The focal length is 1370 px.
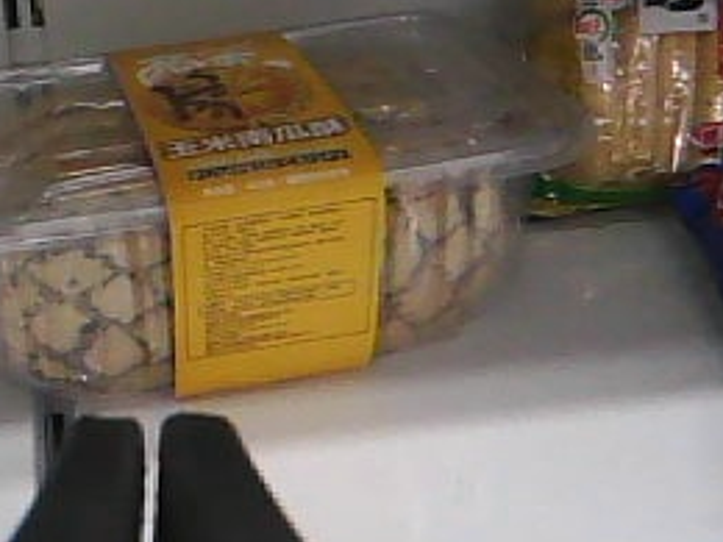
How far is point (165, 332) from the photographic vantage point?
1.581ft

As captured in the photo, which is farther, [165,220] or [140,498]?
[165,220]

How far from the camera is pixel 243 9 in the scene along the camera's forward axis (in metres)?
0.642

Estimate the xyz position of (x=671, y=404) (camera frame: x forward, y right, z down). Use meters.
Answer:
(0.498, 0.104, 0.045)

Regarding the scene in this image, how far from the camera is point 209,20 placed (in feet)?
2.100

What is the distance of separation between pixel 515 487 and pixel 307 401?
82mm

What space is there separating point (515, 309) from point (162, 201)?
0.168m

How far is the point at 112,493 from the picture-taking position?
10.0 cm

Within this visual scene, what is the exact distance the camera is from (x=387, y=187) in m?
0.473

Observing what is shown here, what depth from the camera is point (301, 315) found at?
48.7 centimetres

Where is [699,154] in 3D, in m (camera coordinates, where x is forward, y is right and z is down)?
(0.618, 0.143, -0.051)

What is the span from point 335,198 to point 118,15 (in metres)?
0.218

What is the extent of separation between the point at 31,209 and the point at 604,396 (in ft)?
0.688

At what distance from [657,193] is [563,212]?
41 millimetres

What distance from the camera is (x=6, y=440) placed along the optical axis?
47.7 centimetres

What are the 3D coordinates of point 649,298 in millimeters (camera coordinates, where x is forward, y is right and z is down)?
(563, 111, 10)

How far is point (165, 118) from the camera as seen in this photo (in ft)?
1.618

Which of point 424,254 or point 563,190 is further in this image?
point 563,190

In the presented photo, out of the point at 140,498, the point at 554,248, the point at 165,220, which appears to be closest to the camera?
the point at 140,498

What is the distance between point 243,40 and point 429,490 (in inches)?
8.37

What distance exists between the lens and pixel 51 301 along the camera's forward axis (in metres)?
0.468

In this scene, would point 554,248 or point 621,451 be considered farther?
point 554,248

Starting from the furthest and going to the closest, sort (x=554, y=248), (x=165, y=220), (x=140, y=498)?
(x=554, y=248) → (x=165, y=220) → (x=140, y=498)
